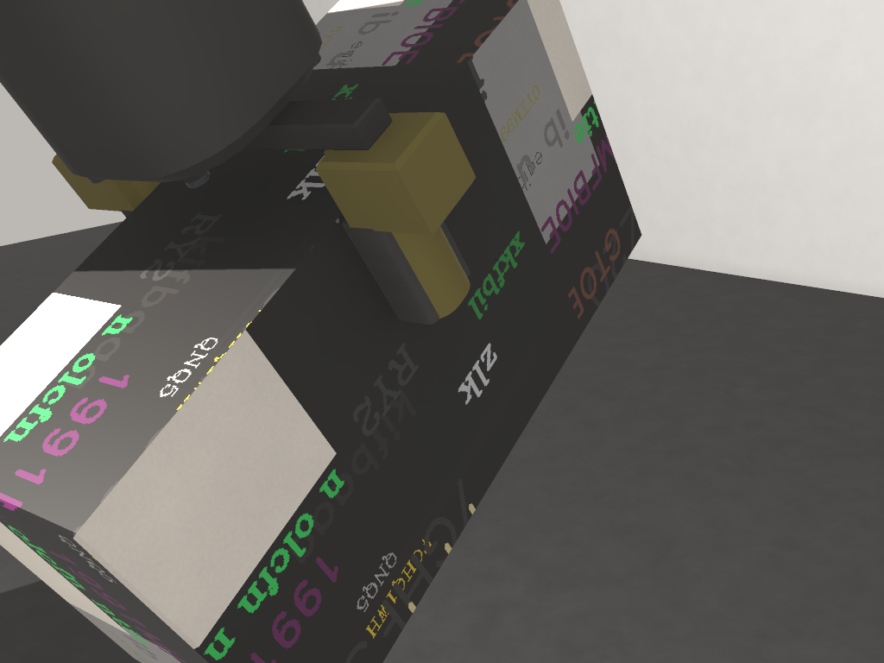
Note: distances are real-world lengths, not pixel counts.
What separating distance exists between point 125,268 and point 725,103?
114.84 inches

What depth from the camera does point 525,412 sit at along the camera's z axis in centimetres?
26.7

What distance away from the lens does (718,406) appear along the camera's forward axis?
2242mm

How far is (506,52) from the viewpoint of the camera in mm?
240

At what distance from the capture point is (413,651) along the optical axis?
156.2 centimetres

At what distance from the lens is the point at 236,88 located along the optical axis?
188 millimetres

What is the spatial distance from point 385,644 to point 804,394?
7.126ft

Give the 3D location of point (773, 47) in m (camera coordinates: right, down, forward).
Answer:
(0.901, -0.772, 2.763)

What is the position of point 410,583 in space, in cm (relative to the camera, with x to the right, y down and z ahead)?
(-0.7, 5.9, 23.8)

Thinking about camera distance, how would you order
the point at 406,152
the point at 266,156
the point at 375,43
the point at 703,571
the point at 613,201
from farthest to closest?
the point at 703,571 > the point at 613,201 > the point at 375,43 > the point at 266,156 > the point at 406,152

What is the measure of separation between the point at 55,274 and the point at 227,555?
428.3cm

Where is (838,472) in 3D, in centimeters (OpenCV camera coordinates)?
(74.6, 26.5, 190.9)

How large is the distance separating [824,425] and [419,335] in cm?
203.8

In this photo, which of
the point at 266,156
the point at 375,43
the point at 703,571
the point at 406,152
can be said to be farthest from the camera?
the point at 703,571

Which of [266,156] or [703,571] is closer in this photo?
[266,156]

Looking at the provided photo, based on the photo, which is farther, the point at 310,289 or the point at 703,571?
the point at 703,571

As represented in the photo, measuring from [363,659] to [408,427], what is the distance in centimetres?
5.3

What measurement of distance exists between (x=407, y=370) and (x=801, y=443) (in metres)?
1.96

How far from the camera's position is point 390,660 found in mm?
1547

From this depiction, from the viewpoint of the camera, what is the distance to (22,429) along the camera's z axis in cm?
19.5

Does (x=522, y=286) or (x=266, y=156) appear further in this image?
(x=522, y=286)

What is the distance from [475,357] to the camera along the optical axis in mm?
246

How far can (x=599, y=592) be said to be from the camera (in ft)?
5.40
